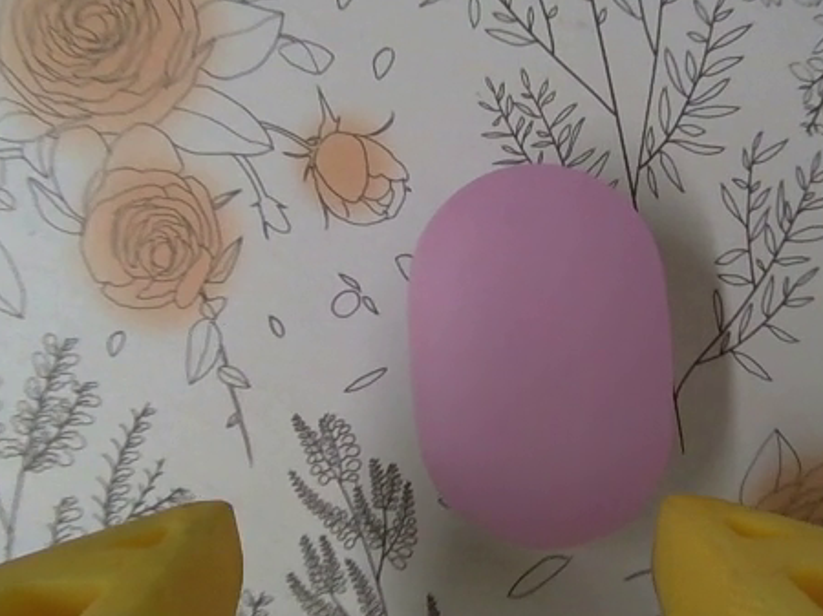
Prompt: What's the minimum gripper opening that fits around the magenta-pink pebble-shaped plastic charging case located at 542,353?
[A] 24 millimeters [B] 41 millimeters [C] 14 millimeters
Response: [B] 41 millimeters

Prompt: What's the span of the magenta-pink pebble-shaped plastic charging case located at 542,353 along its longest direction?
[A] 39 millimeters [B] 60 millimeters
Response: [B] 60 millimeters

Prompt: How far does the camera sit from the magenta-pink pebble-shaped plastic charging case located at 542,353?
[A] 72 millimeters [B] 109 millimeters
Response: [B] 109 millimeters

